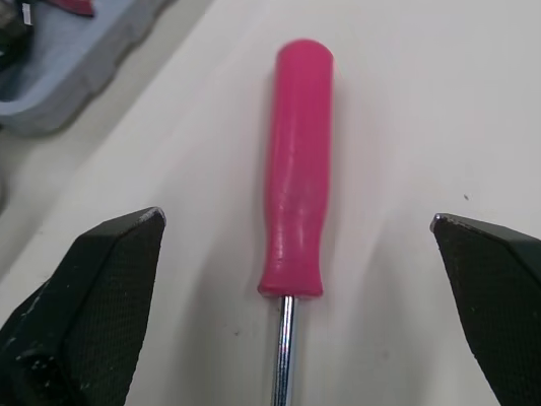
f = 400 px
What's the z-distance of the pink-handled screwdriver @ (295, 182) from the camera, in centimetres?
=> Depth: 11.6 centimetres.
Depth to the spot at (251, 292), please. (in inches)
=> The spot at (251, 292) sits about 4.7 inches away.
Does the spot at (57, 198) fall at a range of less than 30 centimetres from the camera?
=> yes
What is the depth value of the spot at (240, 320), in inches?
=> Around 4.6 inches.
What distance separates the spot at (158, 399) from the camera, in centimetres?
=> 10.8 centimetres, roughly.
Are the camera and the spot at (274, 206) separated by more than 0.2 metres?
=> no
